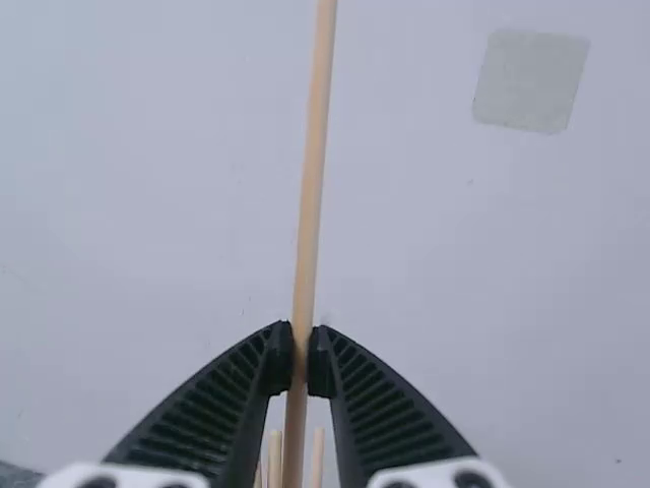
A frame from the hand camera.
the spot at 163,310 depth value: 0.341 m
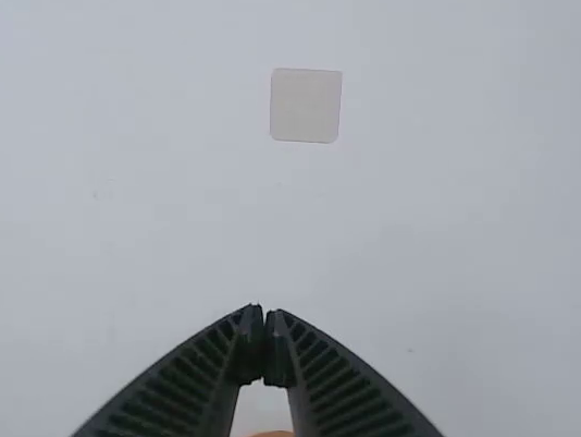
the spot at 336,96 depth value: 0.389 m
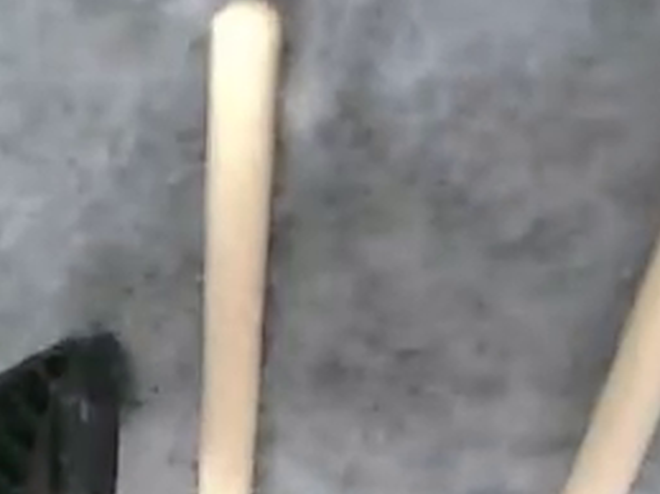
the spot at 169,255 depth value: 0.105 m
